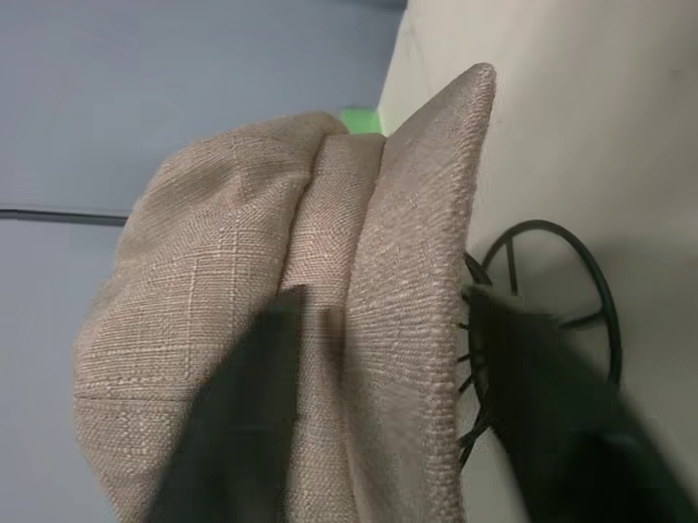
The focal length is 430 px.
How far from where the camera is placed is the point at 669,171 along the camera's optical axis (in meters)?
0.158

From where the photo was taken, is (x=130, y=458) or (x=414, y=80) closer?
(x=130, y=458)

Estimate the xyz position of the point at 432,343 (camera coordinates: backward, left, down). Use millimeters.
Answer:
(-72, -14, 13)

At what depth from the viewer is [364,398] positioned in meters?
0.096

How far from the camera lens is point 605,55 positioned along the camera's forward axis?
0.636ft

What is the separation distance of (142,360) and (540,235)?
8.07 inches

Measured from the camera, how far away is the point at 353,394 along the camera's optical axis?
0.336 ft

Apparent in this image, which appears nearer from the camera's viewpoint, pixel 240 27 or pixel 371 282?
pixel 371 282

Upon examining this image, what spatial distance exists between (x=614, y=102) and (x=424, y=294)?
17.0 centimetres

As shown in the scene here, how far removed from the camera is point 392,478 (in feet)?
0.269

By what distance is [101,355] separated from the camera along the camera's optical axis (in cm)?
11.5

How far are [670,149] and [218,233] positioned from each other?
16.5cm

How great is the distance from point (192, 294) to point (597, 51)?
0.210 metres

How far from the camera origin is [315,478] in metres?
0.105

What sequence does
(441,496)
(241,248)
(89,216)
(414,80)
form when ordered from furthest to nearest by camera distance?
1. (89,216)
2. (414,80)
3. (241,248)
4. (441,496)

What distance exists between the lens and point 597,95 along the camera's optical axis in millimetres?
198

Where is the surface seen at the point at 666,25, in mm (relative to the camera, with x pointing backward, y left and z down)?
(-163, -122, -92)

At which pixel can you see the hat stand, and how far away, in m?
[616, 336], 0.176 m
